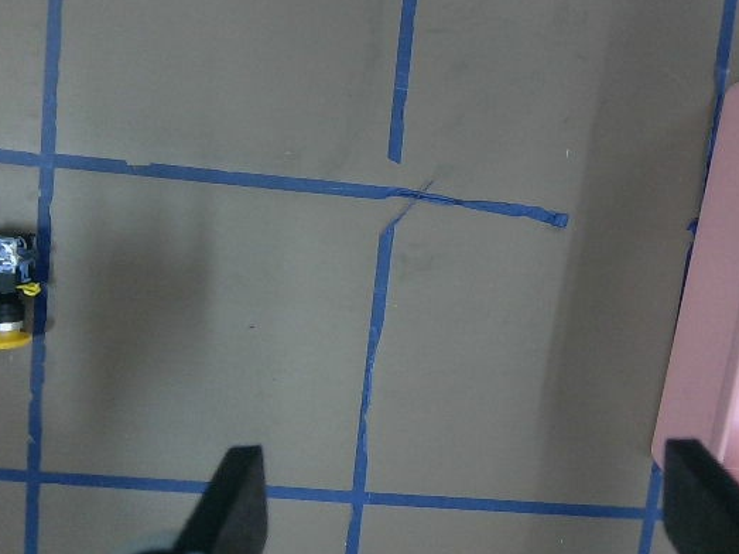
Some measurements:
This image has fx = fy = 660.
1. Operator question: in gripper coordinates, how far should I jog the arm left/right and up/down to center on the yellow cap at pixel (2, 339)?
Left: 0.295 metres, then down: 0.053 metres.
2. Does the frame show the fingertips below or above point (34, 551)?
Above.
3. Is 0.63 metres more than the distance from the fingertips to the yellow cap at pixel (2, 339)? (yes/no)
Yes.
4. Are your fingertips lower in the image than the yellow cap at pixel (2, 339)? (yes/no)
Yes.
